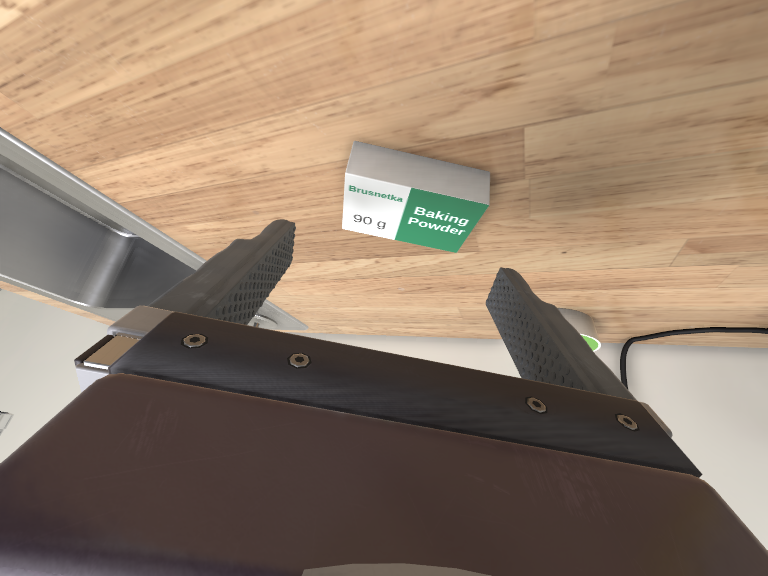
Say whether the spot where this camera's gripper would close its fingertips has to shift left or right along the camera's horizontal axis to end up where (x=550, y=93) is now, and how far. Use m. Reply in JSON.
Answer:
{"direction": "right", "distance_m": 0.077}

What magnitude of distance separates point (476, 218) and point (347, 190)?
0.085 meters

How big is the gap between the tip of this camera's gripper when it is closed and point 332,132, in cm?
9.5

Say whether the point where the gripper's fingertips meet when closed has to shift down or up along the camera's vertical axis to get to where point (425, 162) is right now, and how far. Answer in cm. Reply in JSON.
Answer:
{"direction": "up", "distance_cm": 6.7}

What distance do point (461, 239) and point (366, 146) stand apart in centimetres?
9.1

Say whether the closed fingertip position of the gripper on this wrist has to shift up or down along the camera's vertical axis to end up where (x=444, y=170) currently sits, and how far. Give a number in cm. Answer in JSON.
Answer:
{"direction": "up", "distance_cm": 6.1}

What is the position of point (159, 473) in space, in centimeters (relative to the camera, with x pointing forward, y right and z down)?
(4.3, -2.9, 2.4)

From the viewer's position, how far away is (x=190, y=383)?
5.8 cm

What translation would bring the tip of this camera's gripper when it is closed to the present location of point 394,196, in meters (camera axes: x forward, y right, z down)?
(0.027, 0.001, -0.045)

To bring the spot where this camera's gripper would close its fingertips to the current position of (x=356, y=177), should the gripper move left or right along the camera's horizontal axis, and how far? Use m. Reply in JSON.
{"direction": "left", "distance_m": 0.022}

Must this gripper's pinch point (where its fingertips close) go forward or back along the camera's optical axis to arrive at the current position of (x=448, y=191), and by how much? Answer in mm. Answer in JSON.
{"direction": "forward", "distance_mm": 21}

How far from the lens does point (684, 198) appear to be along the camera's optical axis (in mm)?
215

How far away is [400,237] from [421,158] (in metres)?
0.060

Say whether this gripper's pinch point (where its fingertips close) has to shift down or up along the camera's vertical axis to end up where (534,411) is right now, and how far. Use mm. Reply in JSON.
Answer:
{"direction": "down", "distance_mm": 38}

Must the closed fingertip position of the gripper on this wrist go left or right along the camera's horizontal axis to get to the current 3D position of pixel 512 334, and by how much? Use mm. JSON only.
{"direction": "right", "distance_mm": 52}

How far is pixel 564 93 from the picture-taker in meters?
0.167

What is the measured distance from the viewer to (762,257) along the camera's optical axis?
0.833 feet

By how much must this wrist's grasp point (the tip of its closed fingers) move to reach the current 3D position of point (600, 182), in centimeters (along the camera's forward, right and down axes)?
(2.8, 13.0, -5.4)

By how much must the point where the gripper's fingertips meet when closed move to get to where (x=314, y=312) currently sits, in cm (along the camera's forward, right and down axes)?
(34.3, -11.4, 5.1)

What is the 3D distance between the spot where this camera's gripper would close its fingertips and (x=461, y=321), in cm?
30.5
